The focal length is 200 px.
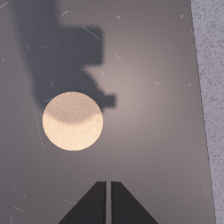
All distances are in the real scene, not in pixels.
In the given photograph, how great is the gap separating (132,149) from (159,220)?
0.433 ft

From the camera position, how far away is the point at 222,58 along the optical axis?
113.6cm

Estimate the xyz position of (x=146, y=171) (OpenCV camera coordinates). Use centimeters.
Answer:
(5.3, 9.3, 30.9)

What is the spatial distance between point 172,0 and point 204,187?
0.916 feet

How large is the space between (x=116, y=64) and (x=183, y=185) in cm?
21.4

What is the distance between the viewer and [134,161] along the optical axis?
0.305 m

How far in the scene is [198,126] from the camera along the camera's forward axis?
0.301 m

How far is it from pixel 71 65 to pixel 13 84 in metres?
0.087

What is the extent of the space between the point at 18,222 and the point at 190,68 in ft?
1.171

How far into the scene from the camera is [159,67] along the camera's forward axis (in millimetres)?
282

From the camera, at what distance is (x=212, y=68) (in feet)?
3.749

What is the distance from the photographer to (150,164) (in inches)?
12.10

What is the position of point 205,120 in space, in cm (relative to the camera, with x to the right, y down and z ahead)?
(54.7, 5.0, 119.6)

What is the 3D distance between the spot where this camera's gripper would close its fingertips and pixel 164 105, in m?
0.205

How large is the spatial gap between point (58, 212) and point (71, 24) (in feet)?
0.939

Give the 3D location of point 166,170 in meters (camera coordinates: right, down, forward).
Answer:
(0.084, 0.091, 0.311)

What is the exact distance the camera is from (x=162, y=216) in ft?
1.068

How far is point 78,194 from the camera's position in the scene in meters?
0.309

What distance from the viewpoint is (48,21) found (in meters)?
0.260
